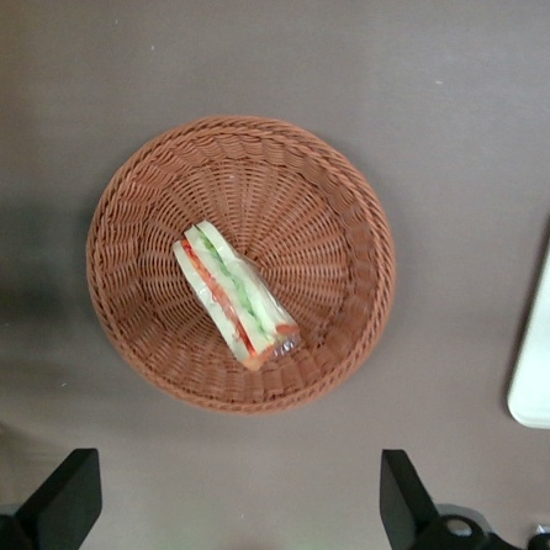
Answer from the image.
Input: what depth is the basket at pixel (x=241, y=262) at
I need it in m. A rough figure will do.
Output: Around 0.44 metres.
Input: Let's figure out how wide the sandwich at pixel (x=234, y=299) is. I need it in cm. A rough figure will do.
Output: Probably around 5 centimetres.
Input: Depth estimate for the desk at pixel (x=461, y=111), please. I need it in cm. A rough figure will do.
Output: That's 45 centimetres.
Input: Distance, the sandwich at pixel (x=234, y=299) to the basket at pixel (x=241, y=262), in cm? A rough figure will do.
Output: ~4 centimetres
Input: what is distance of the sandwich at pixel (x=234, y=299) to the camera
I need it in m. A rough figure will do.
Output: Around 0.42 metres.
